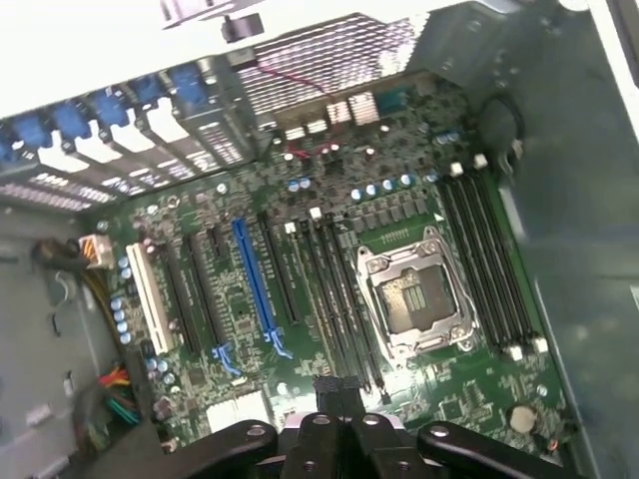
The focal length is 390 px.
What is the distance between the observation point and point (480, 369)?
308 mm

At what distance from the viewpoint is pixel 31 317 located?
0.769 ft

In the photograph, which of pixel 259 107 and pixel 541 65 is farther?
pixel 259 107

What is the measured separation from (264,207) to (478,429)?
244 mm

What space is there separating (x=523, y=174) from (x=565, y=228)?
5.2cm

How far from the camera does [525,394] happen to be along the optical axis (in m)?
0.307

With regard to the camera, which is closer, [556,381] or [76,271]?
[76,271]

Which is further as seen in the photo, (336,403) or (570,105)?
(570,105)

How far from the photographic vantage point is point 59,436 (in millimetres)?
226

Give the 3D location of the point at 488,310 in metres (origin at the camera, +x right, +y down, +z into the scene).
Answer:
(0.134, 0.053, 0.309)

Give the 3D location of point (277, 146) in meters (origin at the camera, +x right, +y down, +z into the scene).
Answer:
(-0.033, -0.079, 0.317)

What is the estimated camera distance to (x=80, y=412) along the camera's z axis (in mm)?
240

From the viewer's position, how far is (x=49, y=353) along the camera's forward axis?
0.240m

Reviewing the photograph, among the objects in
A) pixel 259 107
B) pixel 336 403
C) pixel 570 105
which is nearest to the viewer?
pixel 336 403

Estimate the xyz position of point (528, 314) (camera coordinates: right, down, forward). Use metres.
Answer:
(0.167, 0.056, 0.310)

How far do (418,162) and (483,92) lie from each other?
6.8 centimetres

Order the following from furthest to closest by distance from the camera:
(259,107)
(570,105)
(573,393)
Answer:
(573,393) > (259,107) > (570,105)

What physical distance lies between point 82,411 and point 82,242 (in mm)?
119

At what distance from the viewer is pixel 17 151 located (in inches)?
7.95

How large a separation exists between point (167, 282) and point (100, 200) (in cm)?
8.0

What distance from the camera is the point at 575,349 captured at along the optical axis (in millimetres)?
279

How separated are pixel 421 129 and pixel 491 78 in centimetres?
6.6

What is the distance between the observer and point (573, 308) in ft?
0.878
